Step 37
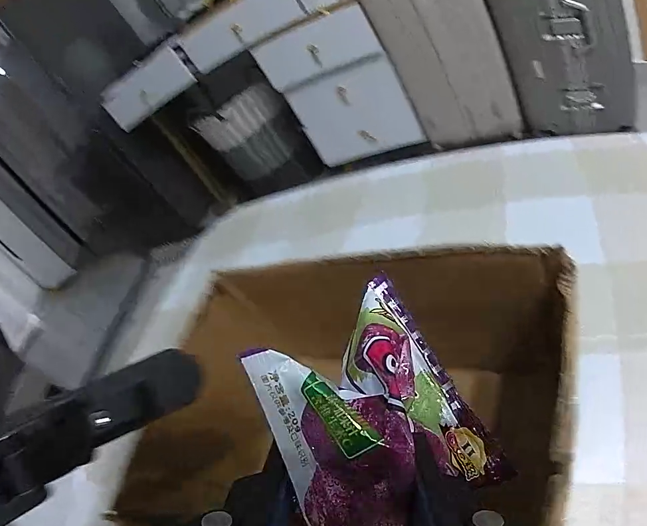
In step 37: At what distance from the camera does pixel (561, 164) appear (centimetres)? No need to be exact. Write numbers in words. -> Thirty-six centimetres
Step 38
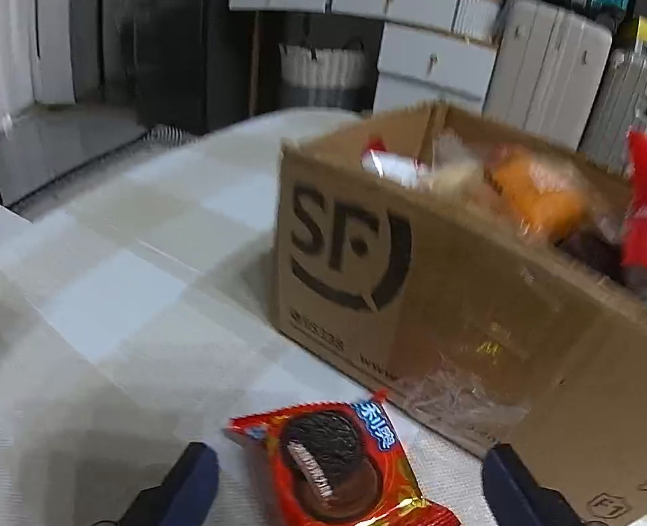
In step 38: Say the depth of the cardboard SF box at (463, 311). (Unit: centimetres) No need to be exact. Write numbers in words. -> Fifteen centimetres
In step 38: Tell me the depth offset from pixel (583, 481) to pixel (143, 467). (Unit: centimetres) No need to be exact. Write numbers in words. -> Three centimetres
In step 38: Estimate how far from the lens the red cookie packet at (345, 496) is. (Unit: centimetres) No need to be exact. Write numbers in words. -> Thirteen centimetres
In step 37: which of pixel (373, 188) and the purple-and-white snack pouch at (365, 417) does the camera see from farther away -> Pixel (373, 188)
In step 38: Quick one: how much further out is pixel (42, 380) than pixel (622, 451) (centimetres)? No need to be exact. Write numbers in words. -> Eight centimetres
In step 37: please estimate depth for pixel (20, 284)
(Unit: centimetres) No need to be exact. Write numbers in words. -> Two hundred eighty-eight centimetres
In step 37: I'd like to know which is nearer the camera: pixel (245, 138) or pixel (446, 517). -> Pixel (446, 517)
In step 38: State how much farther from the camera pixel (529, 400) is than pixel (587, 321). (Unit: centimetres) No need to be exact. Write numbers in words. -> Three centimetres
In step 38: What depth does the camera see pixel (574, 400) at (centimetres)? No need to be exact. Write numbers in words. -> Thirteen centimetres
